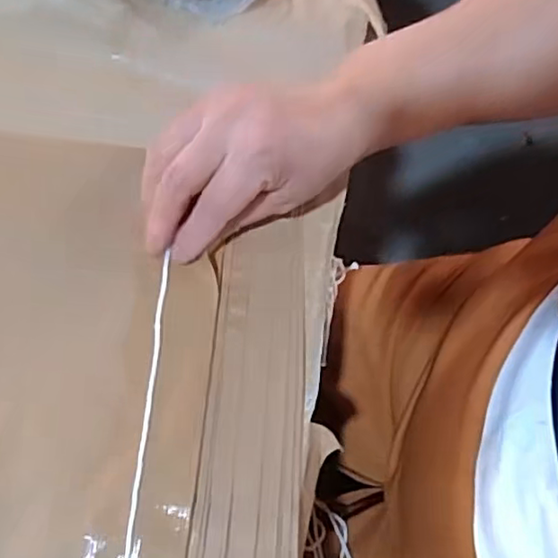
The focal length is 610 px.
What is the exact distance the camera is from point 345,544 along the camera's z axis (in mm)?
436

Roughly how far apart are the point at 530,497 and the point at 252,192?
0.649ft

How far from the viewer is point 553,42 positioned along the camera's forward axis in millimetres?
347

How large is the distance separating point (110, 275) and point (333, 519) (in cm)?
26.1

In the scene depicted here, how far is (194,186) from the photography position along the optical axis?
31.4cm

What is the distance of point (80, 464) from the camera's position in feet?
0.975

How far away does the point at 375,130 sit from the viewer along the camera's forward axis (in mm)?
332

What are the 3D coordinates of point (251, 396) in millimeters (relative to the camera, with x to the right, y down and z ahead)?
(-16, 65, 326)

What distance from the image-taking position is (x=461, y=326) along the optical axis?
0.406 metres

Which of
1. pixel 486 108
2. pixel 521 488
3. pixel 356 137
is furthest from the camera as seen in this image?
pixel 486 108

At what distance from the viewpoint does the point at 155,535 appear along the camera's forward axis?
287 mm

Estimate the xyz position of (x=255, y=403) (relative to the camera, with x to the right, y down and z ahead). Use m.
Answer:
(-0.014, 0.068, 0.326)

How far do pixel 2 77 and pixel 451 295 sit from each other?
339mm

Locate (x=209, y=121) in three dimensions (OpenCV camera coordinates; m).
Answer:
(-0.036, -0.076, 0.306)

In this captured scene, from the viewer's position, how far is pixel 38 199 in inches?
13.10

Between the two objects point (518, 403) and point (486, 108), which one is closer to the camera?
point (518, 403)

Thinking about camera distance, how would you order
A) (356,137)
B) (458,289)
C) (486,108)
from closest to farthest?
(356,137) → (486,108) → (458,289)

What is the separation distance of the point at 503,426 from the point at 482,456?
0.75 inches

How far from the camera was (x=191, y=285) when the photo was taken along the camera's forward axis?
334mm

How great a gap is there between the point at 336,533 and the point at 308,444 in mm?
153

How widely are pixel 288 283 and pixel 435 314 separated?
0.465 feet

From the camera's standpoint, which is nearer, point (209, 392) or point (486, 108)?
point (209, 392)

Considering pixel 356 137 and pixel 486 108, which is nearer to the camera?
pixel 356 137
